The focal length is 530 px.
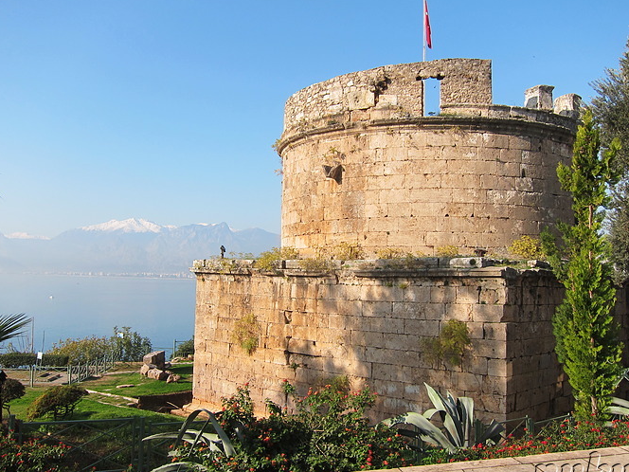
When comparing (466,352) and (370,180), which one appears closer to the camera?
(466,352)

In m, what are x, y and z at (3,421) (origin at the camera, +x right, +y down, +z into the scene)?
(-8.02, 4.77, 13.69)

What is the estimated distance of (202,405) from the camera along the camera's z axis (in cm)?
1445

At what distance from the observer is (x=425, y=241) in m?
11.4

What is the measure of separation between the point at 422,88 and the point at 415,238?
135 inches

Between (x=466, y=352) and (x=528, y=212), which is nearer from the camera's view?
(x=466, y=352)

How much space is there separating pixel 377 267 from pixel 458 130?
11.9 ft

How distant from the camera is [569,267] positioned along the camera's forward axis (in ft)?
31.5

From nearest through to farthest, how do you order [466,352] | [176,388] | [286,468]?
[286,468] < [466,352] < [176,388]

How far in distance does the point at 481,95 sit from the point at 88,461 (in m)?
11.3

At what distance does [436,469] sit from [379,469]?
658mm

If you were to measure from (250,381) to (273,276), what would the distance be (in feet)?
8.95

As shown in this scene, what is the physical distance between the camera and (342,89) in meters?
12.7

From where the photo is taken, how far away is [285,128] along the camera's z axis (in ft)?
46.8

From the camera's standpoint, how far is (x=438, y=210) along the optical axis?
11.4 m

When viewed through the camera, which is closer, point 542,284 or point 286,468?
point 286,468

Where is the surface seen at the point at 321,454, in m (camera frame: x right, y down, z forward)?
(0.09, 2.81, 6.75)

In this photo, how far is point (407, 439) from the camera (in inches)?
351

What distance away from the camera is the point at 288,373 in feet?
39.3

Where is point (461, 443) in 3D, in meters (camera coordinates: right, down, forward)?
(2.28, 3.20, 8.07)

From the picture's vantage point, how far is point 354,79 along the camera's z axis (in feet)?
41.0

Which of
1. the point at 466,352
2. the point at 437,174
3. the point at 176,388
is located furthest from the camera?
the point at 176,388

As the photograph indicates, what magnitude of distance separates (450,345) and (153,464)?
5.61 metres
